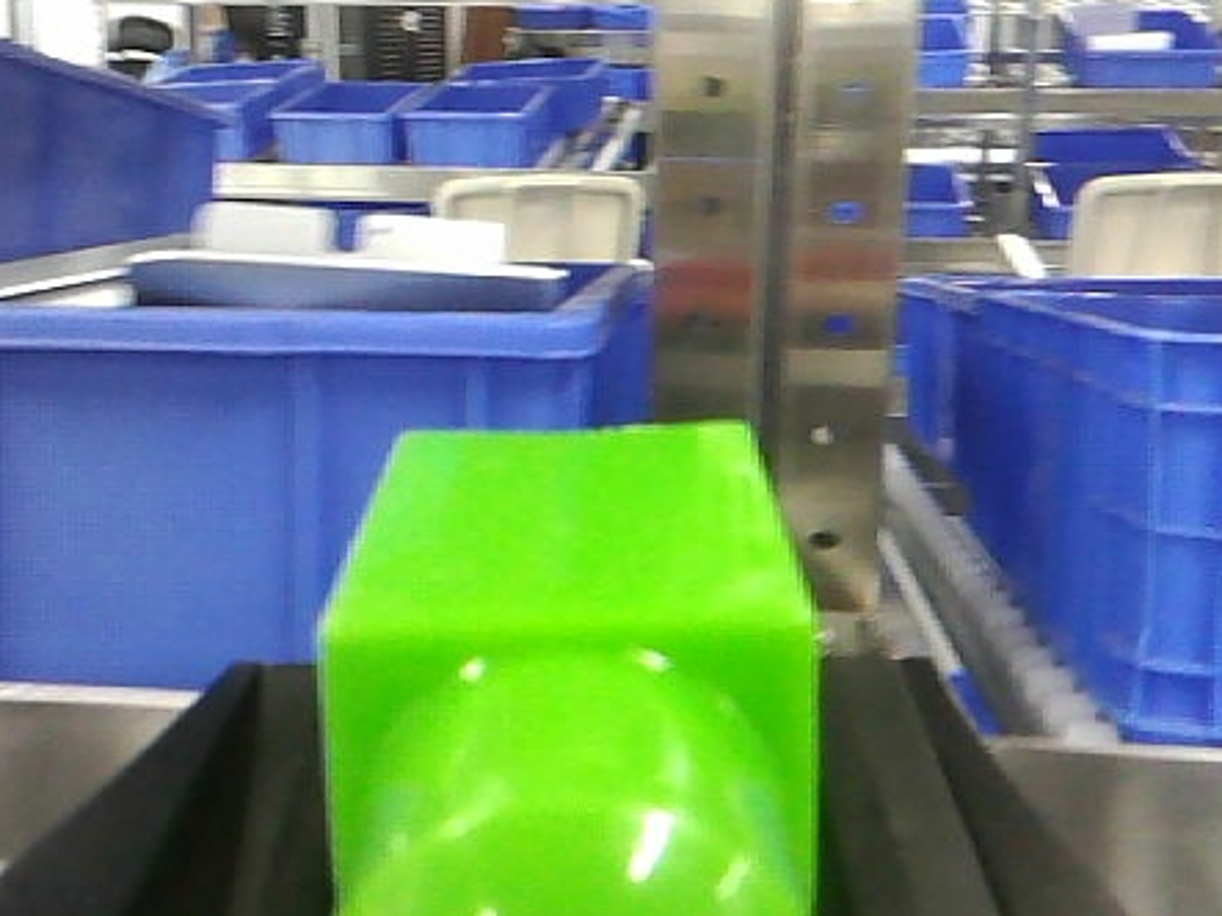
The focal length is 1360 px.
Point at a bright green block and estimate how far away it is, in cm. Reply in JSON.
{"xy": [572, 669], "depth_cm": 8.5}
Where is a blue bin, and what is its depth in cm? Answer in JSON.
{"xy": [222, 437], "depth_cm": 51.0}
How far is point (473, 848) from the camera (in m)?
0.08
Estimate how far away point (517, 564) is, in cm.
9.2
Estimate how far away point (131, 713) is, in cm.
55.2
